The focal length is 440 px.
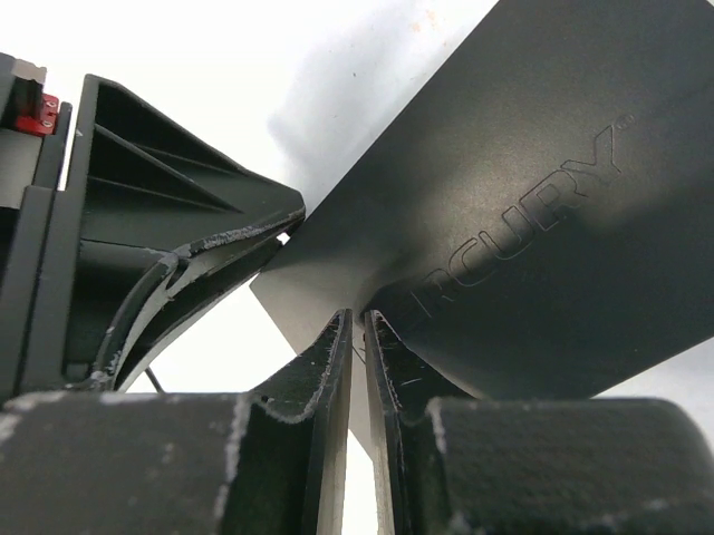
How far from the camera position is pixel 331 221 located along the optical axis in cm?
15.7

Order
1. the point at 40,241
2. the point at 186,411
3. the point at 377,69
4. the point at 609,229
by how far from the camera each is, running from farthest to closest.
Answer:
the point at 377,69
the point at 609,229
the point at 40,241
the point at 186,411

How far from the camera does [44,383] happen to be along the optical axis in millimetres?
72

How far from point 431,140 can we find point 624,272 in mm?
65

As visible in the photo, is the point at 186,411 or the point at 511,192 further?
the point at 511,192

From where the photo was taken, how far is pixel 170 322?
13.1cm

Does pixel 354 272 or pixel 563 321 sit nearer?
pixel 563 321

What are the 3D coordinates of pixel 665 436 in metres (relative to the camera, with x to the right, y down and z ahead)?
(0.022, 0.012, 0.032)

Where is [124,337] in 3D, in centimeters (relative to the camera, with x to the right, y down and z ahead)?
(-5.3, 1.5, 9.7)

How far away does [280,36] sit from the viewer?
0.179 m

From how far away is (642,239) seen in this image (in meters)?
0.108

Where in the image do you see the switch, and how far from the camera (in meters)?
(536, 201), 0.119 meters

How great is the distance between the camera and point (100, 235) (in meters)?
0.110

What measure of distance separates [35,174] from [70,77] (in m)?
0.199

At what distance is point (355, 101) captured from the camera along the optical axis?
0.168 meters

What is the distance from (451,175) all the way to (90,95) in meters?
0.108

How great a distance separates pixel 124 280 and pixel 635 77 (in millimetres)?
130

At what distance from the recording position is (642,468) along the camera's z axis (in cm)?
3.0
